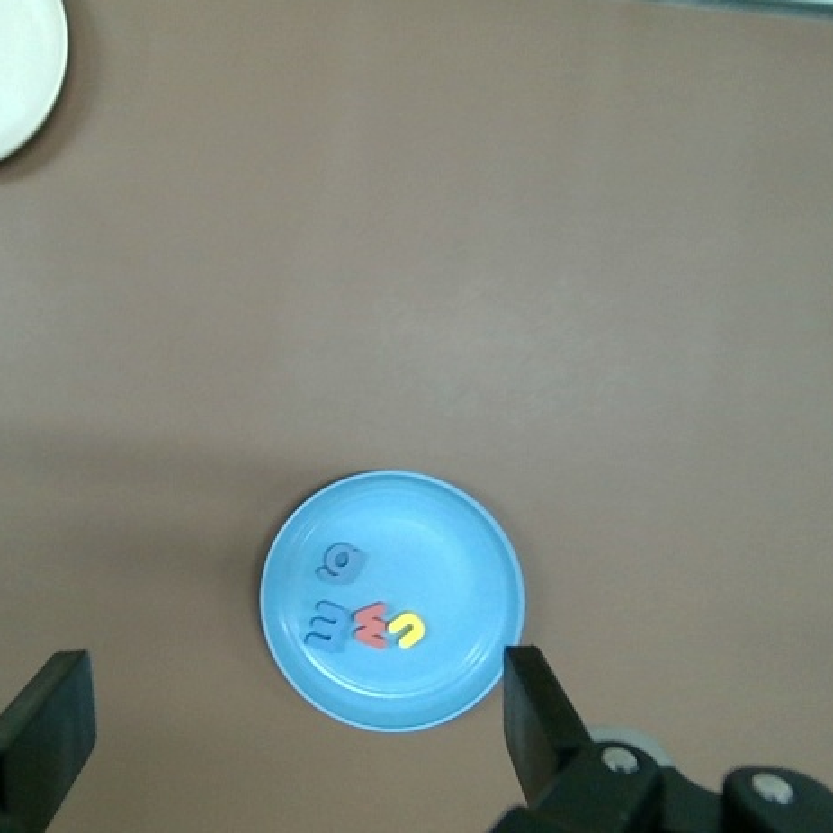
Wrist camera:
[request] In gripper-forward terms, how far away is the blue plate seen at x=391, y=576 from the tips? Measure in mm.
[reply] around 363 mm
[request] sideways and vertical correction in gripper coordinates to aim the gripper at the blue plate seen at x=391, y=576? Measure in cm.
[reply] right 4.9 cm, down 11.6 cm
